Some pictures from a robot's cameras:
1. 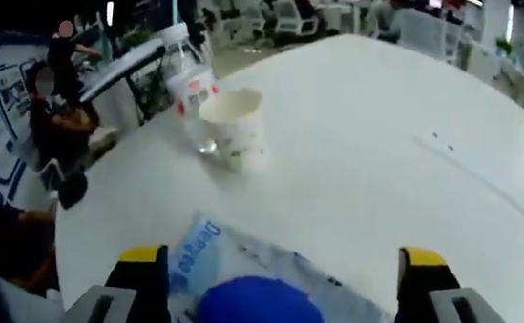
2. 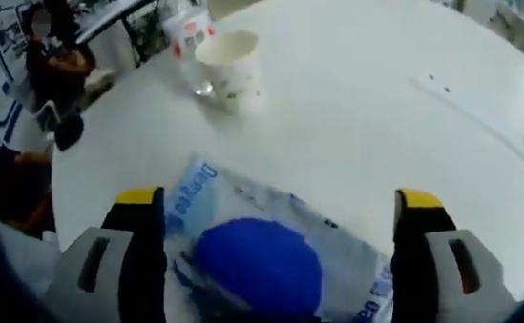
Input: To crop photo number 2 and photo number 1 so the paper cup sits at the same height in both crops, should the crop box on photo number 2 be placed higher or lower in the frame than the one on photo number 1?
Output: higher
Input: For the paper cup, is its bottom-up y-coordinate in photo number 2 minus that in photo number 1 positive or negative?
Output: positive
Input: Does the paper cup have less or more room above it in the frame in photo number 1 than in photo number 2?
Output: more
